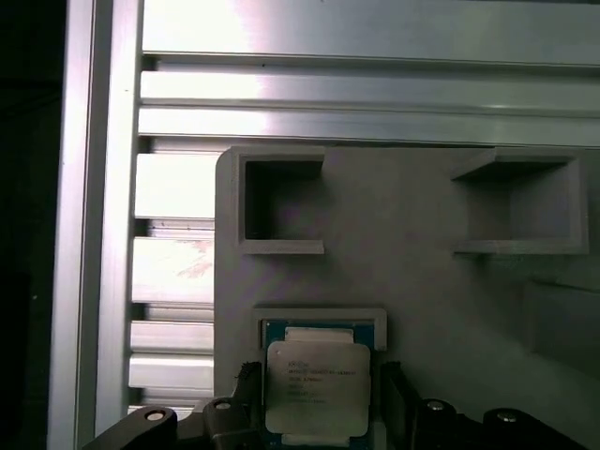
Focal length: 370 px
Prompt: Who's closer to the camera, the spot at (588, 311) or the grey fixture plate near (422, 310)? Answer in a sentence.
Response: The spot at (588, 311) is closer to the camera.

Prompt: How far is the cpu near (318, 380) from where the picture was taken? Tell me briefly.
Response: Somewhere near 15.2 cm.

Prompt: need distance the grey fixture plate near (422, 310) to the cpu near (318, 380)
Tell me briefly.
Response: roughly 5.6 cm

